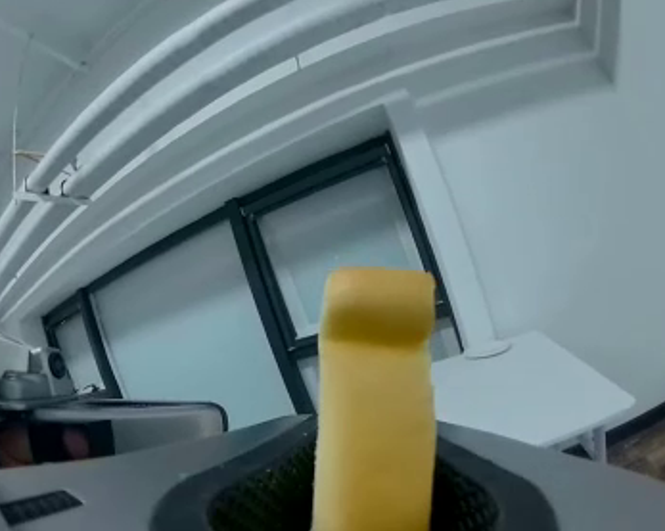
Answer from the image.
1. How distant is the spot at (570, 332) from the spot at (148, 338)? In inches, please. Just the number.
97.2
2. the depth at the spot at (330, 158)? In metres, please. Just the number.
1.399
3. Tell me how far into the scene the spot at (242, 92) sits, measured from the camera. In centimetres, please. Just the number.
108.9
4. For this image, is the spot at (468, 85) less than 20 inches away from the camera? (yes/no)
no
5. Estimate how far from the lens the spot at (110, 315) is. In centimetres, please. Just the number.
201.3
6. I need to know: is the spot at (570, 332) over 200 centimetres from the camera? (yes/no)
no
